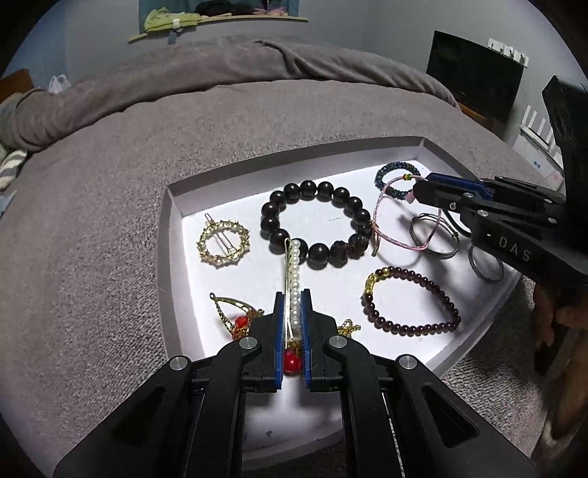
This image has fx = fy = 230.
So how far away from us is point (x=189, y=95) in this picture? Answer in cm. 42.1 cm
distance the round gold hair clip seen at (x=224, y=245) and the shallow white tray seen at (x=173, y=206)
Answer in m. 0.055 m
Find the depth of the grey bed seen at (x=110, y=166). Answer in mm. 232 mm
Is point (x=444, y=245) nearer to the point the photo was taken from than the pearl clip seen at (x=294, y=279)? No
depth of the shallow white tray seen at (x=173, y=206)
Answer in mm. 161 mm
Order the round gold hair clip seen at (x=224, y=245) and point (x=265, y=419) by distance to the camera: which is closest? Point (x=265, y=419)
